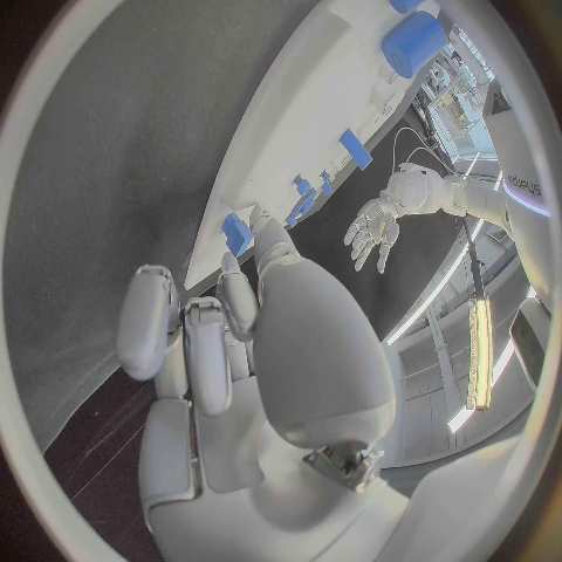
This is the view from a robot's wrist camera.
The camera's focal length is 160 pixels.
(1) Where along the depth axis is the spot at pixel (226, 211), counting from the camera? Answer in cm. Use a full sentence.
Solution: The distance from the camera to the spot at pixel (226, 211) is 11.6 cm.
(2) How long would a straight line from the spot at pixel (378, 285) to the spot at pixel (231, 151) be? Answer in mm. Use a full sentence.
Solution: The distance of the spot at pixel (378, 285) from the spot at pixel (231, 151) is about 1336 mm.
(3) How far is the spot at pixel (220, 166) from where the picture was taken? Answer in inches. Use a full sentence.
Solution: The spot at pixel (220, 166) has a depth from the camera of 3.2 in.
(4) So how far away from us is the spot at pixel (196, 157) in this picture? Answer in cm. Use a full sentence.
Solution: The depth of the spot at pixel (196, 157) is 6.3 cm.
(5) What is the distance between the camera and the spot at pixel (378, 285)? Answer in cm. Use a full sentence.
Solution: Looking through the camera, the spot at pixel (378, 285) is about 110.9 cm away.
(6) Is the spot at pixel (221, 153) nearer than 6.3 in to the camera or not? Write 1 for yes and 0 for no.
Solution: 1
